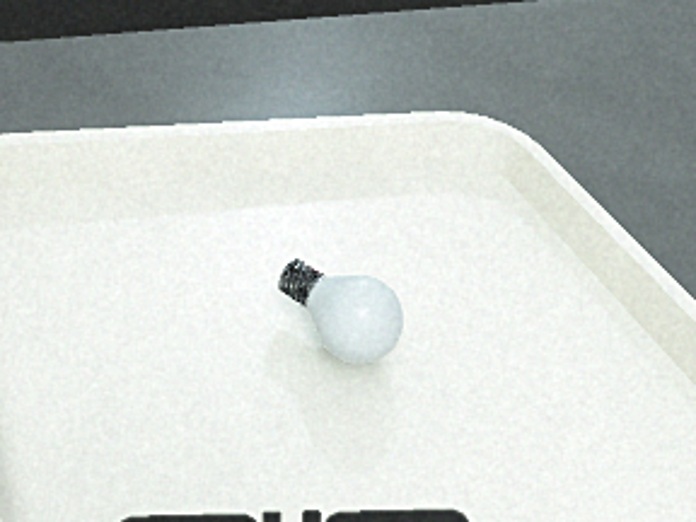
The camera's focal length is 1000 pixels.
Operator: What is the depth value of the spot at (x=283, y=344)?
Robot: 31 centimetres.
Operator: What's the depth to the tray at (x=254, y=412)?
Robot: 28 centimetres.
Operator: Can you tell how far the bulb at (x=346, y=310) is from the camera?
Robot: 29 centimetres.
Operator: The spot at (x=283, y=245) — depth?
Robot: 35 centimetres.
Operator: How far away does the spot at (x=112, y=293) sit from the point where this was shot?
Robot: 31 centimetres.
